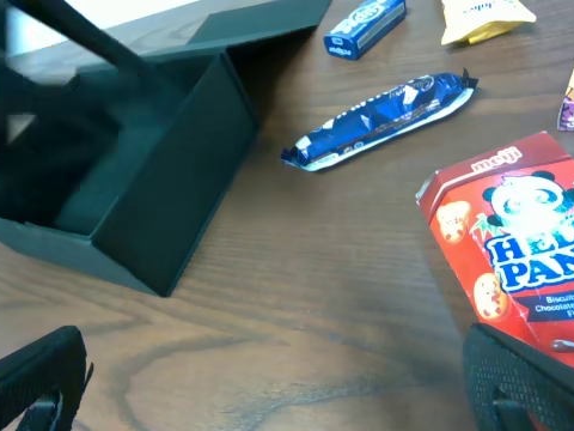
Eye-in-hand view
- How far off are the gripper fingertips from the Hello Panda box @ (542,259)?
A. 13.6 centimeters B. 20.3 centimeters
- A.
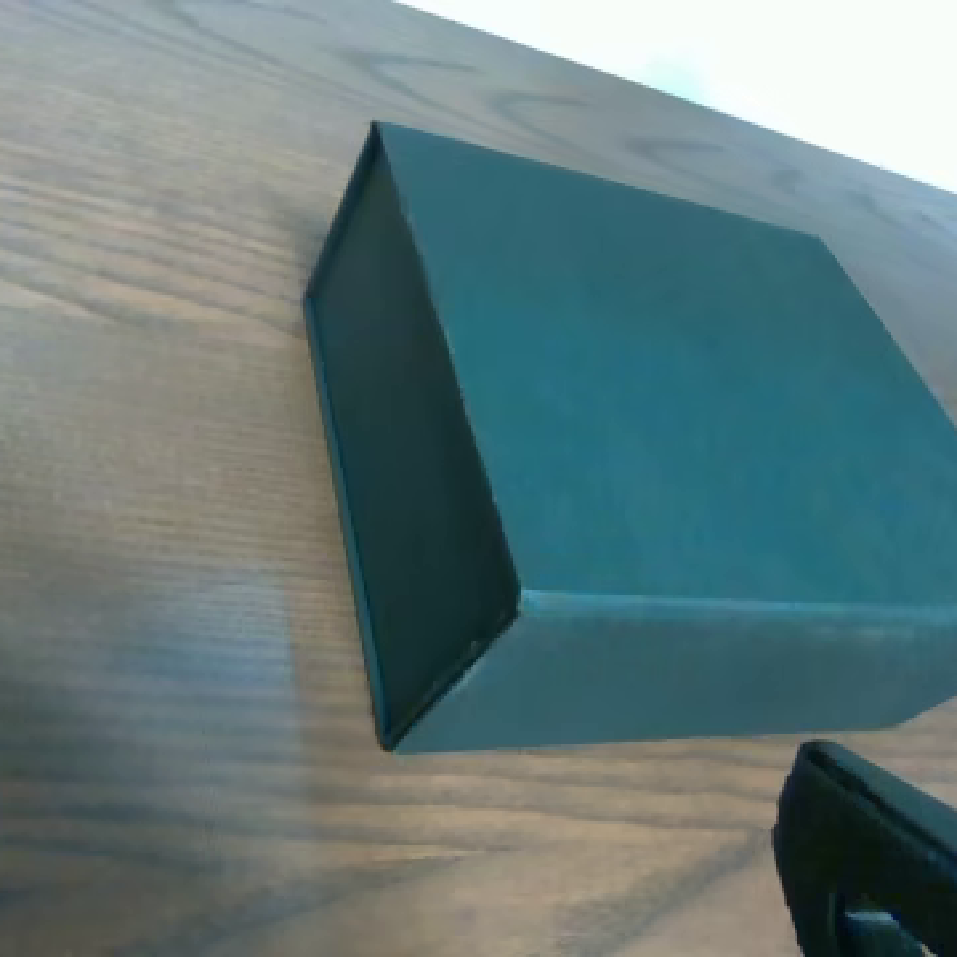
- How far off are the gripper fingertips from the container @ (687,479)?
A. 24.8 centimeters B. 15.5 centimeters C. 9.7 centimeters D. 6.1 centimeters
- B.
